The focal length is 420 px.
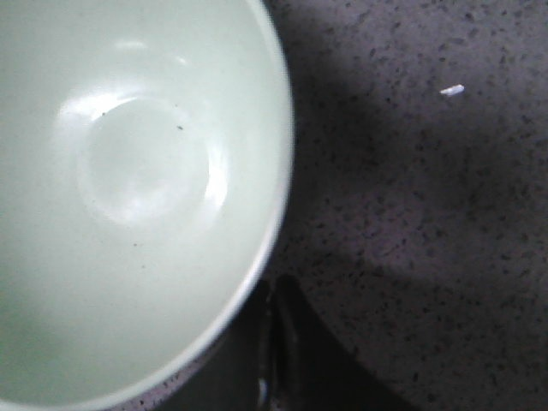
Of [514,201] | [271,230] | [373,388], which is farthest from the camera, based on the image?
[514,201]

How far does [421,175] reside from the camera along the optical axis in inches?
5.53

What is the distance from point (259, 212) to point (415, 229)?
57 millimetres

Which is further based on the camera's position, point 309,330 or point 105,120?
point 105,120

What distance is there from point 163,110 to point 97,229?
0.051m

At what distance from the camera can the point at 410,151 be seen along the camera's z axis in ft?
0.465

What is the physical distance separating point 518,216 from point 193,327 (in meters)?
0.104

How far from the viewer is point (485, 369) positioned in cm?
13.2

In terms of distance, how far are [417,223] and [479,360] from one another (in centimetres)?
4.6

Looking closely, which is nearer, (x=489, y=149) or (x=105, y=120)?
(x=489, y=149)

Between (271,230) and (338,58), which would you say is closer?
(271,230)

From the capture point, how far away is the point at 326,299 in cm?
14.4

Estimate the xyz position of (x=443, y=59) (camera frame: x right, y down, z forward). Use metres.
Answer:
(0.057, -0.045, 0.142)

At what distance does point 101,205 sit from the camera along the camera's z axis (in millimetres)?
159

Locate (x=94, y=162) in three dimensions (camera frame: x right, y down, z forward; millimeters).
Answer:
(-67, -13, 161)

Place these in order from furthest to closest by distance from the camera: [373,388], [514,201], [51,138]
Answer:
1. [51,138]
2. [514,201]
3. [373,388]

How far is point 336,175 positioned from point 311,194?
0.011 m

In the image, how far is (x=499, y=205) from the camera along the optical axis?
0.443ft

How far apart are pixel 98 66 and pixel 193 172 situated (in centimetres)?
5.1

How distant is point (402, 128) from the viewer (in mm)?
143

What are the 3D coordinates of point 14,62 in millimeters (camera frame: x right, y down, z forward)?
(-87, -45, 143)

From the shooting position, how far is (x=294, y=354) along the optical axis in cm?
7.6

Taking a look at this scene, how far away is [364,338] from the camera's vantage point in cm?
14.0
